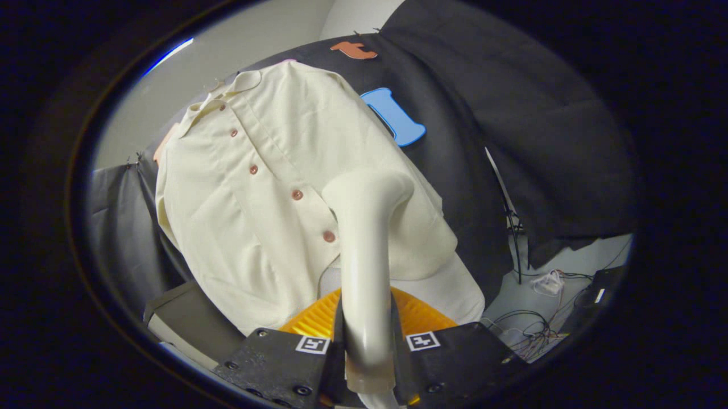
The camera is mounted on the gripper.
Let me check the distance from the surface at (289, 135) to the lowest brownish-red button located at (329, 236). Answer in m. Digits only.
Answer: 0.178
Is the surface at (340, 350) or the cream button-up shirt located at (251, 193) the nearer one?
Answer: surface at (340, 350)
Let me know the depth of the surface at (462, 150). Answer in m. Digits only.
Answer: 0.623
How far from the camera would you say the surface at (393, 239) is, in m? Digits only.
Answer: 0.220
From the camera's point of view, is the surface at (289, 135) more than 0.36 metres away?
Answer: No.
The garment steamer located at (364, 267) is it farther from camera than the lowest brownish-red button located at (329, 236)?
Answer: No.
